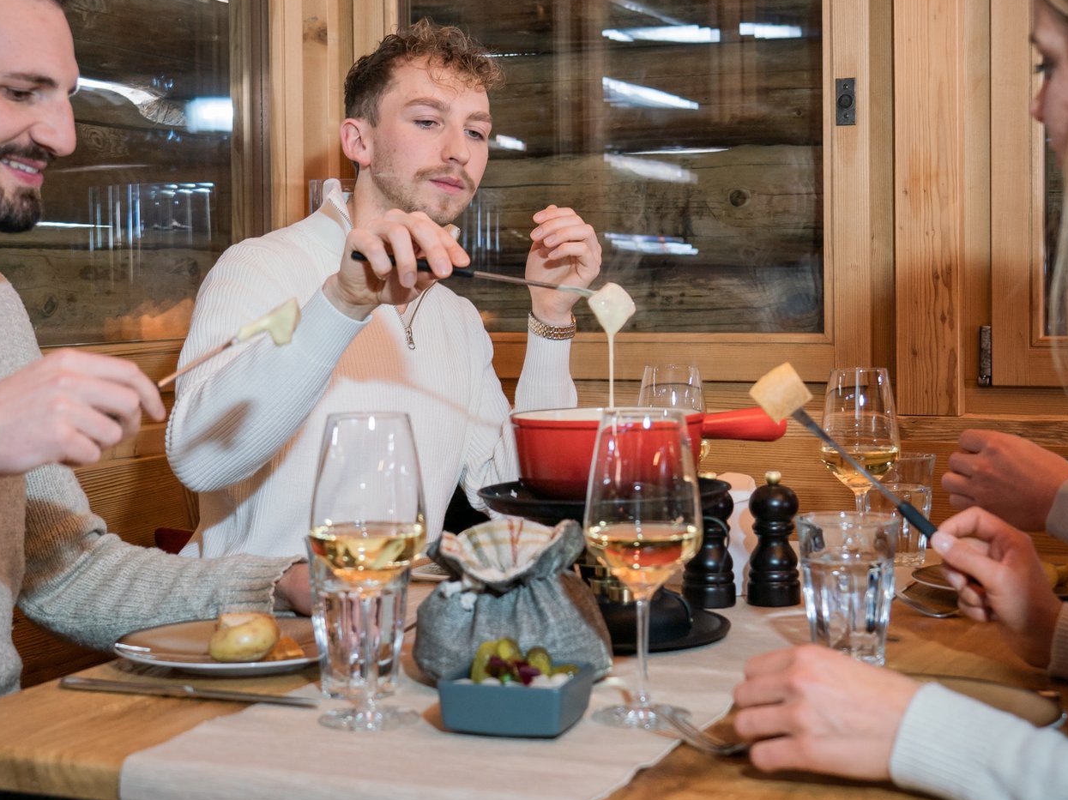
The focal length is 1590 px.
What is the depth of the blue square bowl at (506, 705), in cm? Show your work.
Endpoints: (441, 714), (589, 700)
Real span: about 11.6 cm
Span in pixels = sqrt((589 - 441)^2 + (714 - 700)^2) = 149 px
Distance from the camera = focal length * real span / span in pixels = 1590 * 11.6 / 149 = 123.8 cm
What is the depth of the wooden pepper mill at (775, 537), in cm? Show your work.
Endpoints: (774, 471), (773, 606)
Real span: about 15.4 cm
Span in pixels = sqrt((774 - 773)^2 + (606 - 471)^2) = 135 px
Distance from the camera = focal length * real span / span in pixels = 1590 * 15.4 / 135 = 181.4 cm
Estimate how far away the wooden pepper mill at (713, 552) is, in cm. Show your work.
Endpoints: (709, 476), (708, 608)
Real span: about 14.5 cm
Span in pixels = sqrt((709 - 708)^2 + (608 - 476)^2) = 132 px
Distance from the camera = focal length * real span / span in pixels = 1590 * 14.5 / 132 = 174.7 cm
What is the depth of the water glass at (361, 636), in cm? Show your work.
Endpoints: (311, 559), (395, 694)
Real span: about 13.1 cm
Span in pixels = sqrt((395 - 311)^2 + (694 - 559)^2) = 159 px
Distance from the camera = focal length * real span / span in pixels = 1590 * 13.1 / 159 = 131.0 cm
